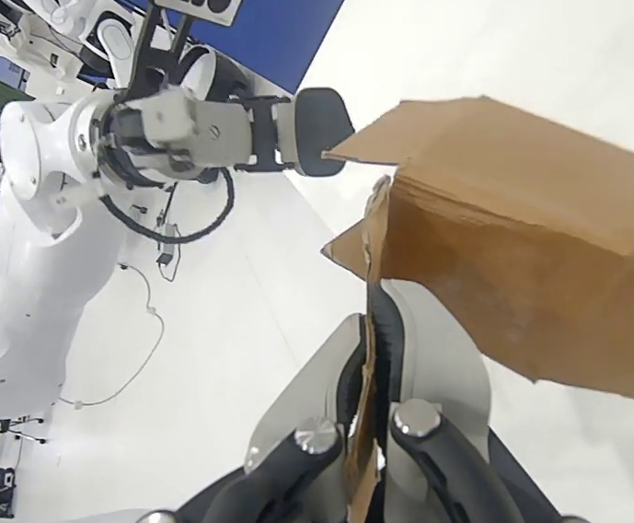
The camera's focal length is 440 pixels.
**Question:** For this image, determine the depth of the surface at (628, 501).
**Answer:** About 241 mm.

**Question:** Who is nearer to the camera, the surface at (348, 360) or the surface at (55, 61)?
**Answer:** The surface at (348, 360).

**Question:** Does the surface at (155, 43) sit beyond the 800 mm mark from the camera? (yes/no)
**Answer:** No.

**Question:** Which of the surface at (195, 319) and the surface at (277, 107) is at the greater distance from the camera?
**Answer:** The surface at (195, 319).

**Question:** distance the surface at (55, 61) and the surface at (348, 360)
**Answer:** About 2954 mm.

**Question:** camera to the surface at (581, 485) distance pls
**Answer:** About 264 mm.

